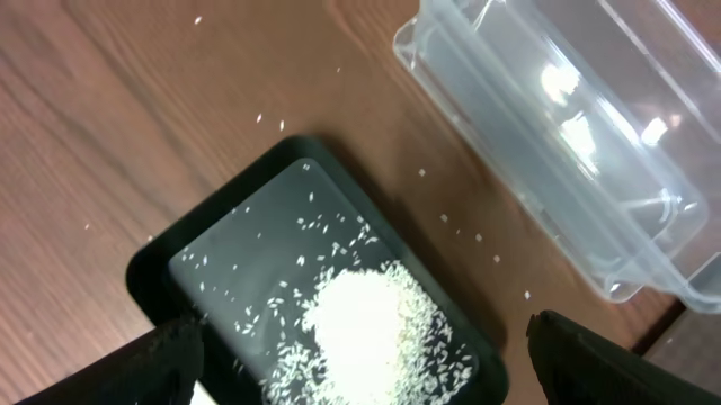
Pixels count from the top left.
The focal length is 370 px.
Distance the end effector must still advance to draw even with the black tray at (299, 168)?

approx. 24.0 centimeters

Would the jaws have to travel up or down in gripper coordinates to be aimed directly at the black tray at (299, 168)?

down

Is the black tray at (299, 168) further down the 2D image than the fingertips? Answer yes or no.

no

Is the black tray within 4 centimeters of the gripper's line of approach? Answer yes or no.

no

